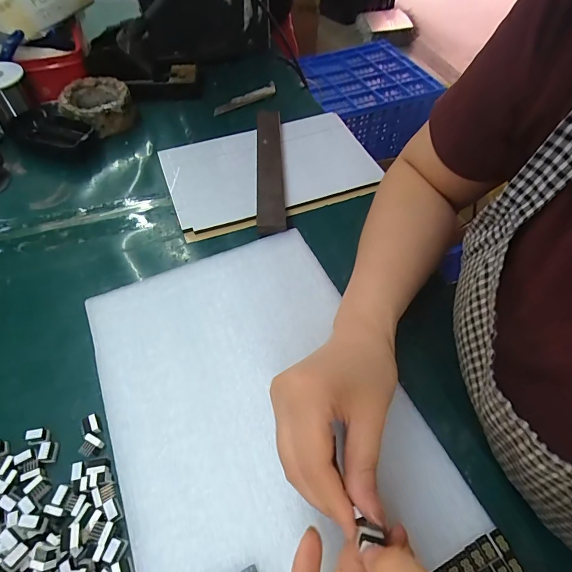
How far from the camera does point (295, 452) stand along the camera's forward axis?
0.200m

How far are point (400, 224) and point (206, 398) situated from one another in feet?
0.703

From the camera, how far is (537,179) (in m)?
0.212

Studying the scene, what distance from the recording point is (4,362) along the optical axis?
31.3 cm

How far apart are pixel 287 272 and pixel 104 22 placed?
1.726 feet

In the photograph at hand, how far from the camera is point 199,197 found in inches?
16.45

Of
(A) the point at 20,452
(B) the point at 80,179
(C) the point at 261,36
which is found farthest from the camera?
(C) the point at 261,36

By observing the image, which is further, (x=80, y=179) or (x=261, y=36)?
(x=261, y=36)

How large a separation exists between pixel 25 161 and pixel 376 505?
1.649 ft

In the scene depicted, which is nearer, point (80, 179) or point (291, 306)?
point (291, 306)

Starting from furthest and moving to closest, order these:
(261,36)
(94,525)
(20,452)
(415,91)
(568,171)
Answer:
(415,91) → (261,36) → (20,452) → (94,525) → (568,171)

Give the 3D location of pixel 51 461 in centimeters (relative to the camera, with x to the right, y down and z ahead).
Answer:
(-16.7, 12.5, 27.0)

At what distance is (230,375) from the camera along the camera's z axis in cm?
29.6

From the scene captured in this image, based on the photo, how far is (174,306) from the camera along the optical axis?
0.335 metres

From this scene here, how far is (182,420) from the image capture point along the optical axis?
0.276m

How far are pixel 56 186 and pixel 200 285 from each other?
242 millimetres

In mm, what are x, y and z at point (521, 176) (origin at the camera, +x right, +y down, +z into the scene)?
(136, -64, 220)

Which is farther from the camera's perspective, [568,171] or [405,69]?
[405,69]

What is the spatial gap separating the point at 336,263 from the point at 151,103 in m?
0.350

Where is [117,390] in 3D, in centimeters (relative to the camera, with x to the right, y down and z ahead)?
(-12.9, 8.1, 29.0)

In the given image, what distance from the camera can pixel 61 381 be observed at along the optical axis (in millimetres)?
309

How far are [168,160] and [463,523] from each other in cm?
45.4

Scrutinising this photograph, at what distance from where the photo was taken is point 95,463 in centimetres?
26.5
